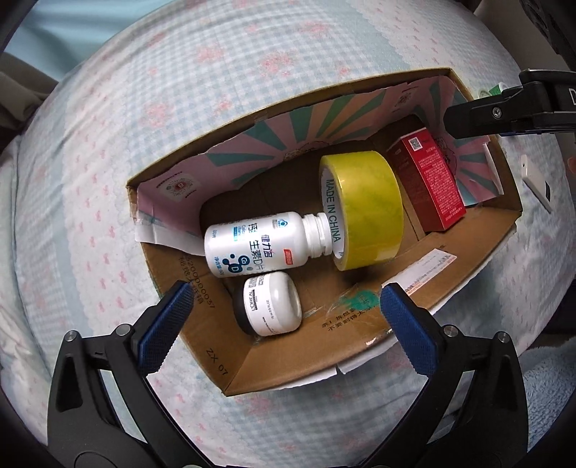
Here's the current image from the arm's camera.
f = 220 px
> What distance is the white supplement bottle @ (259, 248) from the camera at?
16.9 cm
> depth from camera for the yellow tape roll @ (364, 209)
13.6 cm
> What's the distance to the point at (142, 130) from the camera position?
23.3 cm
> Could you estimate how far the point at (449, 99) is from the camera?
16.1 cm
> How much distance separates the camera from the red carton @ (430, 184)?
18.6 cm
> What is the true 3D distance from the open cardboard box @ (274, 364) to the red carton @ (430, 184)?
21.5 cm
